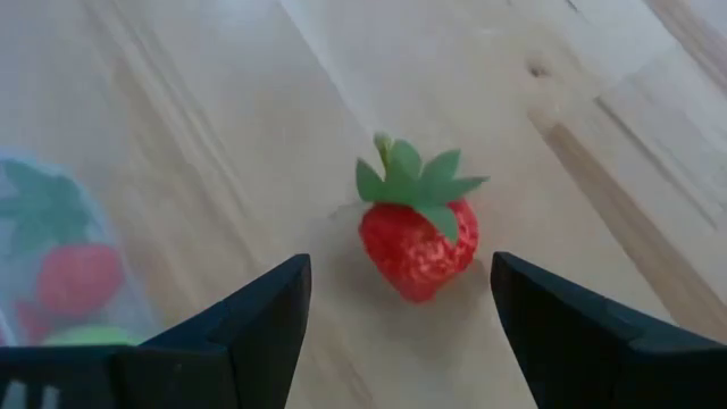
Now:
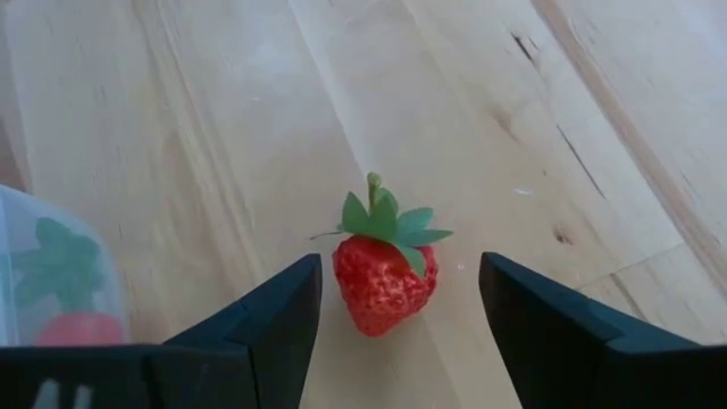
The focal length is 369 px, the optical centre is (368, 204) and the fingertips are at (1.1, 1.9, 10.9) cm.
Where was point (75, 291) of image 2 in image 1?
[68, 231]
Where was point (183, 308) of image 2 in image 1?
[176, 237]
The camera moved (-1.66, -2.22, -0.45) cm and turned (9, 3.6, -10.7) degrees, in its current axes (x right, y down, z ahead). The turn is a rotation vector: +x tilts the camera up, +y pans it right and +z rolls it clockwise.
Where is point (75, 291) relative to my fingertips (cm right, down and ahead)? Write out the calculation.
Same point in image 1: (68, 231)
Lens distortion: small
Without the rotation = (68, 231) rotated by (-9, -3.6, 10.7) degrees = (18, 230)
Parallax in y = 230 - 291 = -61 px
Pixels from centre = 230 - 204 = 26 px
Depth = (focal length * move down - pixels from centre * move ahead) / parallax = (369 * (-2.22) - 26 * (-0.45)) / (-61) = (-819.18 - (-11.7)) / (-61) = -807.48 / (-61) = 13.2 cm
Right of the camera = (x - centre x) * depth / focal length = (75 - 368) * 13.2 / 369 = -10.5 cm
Down from the camera = (y - centre y) * depth / focal length = (291 - 204) * 13.2 / 369 = 3.1 cm
From the fingertips = (right, down, depth) - fingertips = (-10.5, 3.1, 13.2) - (1.1, 1.9, 10.9) = (-11.6, 1.2, 2.3) cm
Between the fingers? no
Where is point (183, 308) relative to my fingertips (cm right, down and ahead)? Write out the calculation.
Same point in image 1: (176, 237)
Lens distortion: small
Without the rotation = (176, 237) rotated by (-9, -3.6, 10.7) degrees = (133, 258)
Parallax in x = 133 - 183 = -50 px
Pixels from centre = 133 - 368 = -235 px
Depth = (focal length * move right - pixels from centre * move ahead) / parallax = (369 * (-1.66) - (-235) * (-0.45)) / (-50) = (-612.54 - 105.75) / (-50) = -718.29 / (-50) = 14.4 cm
Right of the camera = (x - centre x) * depth / focal length = (183 - 368) * 14.4 / 369 = -7.2 cm
Down from the camera = (y - centre y) * depth / focal length = (308 - 204) * 14.4 / 369 = 4.1 cm
From the fingertips = (right, down, depth) - fingertips = (-7.2, 4.1, 14.4) - (1.1, 1.9, 10.9) = (-8.3, 2.2, 3.5) cm
Between the fingers? no
